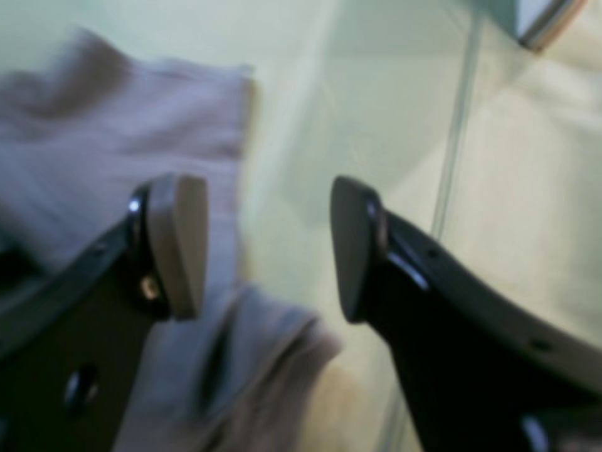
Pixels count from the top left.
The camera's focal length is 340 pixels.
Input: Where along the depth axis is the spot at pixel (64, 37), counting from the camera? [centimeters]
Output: That's 24.4 centimeters.
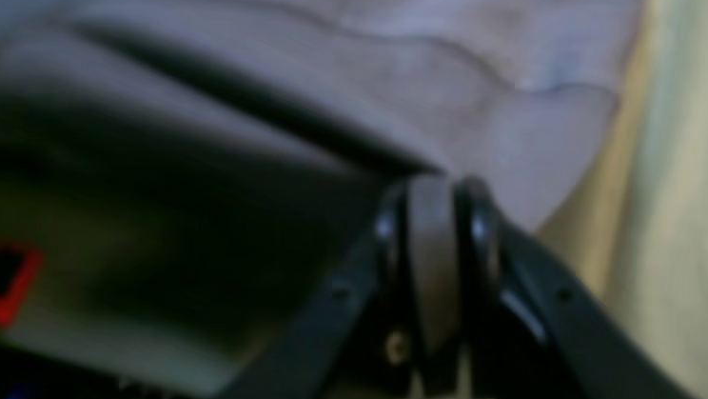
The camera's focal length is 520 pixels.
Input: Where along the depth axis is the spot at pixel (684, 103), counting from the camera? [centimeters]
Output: That's 21.0 centimeters.
